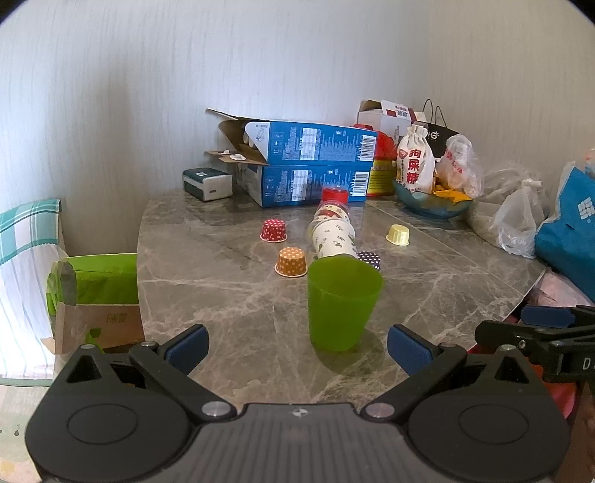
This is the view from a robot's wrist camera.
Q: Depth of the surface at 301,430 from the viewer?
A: 5.3 cm.
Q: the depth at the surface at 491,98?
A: 73.4 cm.
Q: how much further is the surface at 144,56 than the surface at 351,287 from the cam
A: 22.7 cm.
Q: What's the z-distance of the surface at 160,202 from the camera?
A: 66.0 cm.
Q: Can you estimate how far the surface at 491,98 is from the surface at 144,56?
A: 119.5 cm.
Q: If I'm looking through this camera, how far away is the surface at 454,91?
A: 86.4 cm.
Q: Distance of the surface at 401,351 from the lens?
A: 12.5 cm.
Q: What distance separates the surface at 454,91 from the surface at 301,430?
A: 129.9 cm.
